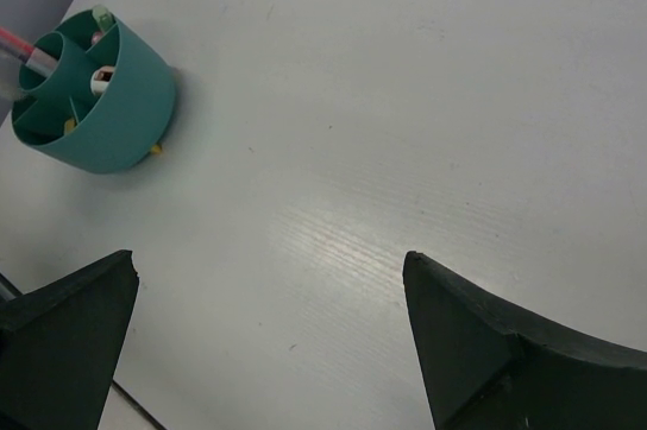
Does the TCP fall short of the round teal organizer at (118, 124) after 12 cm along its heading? yep
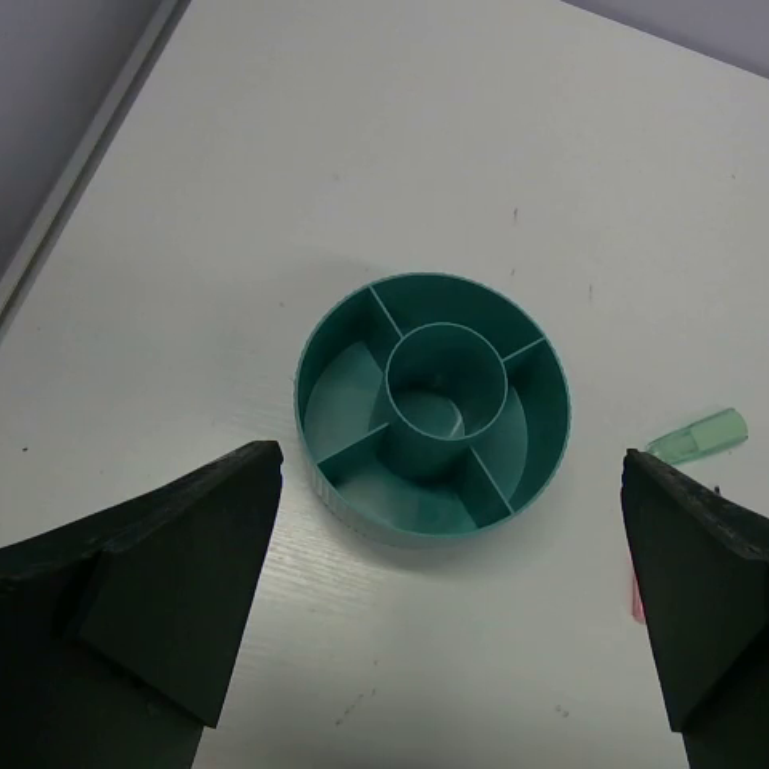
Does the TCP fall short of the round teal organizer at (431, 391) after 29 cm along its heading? nope
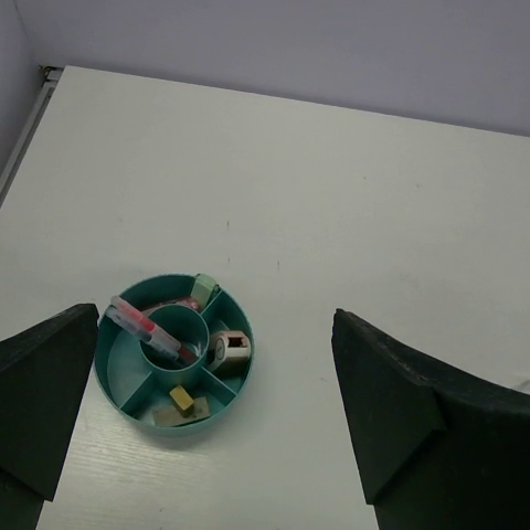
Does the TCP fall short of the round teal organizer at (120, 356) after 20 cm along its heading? nope
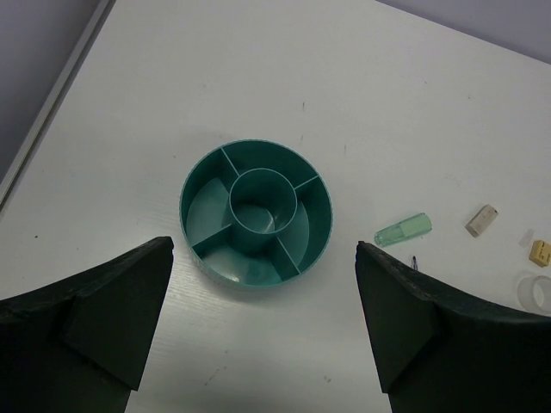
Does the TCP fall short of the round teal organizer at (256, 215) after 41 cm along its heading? nope
